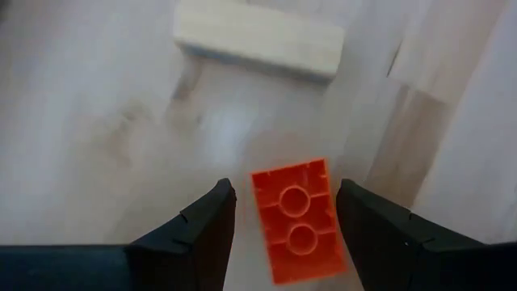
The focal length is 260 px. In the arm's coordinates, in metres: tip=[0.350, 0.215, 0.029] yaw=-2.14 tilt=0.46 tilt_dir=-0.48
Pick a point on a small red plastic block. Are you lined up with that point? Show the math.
Small red plastic block: at (292, 188)
Spot straight below the gripper: (285, 193)
Gap right in the picture ≈ 0.002 m
Gap up in the picture ≈ 0.002 m
Picture right, in the arm's axes = (cos(yaw), sin(yaw)) = (cos(-2.14), sin(-2.14)) = (-0.539, -0.842)
Picture up, in the arm's axes = (-sin(yaw), cos(yaw)) = (0.842, -0.539)
Move = gap right × picture right + gap up × picture up = 0.002 × (-0.539, -0.842) + 0.002 × (0.842, -0.539) = (0.001, -0.003) m
Goal = tip + move = (0.350, 0.215) + (0.001, -0.003) = (0.351, 0.212) m
Length of the move = √(0.001² + (-0.003)²) = 0.003 m
Lined up (within 0.02 m)? 0.003 < 0.02, so yes
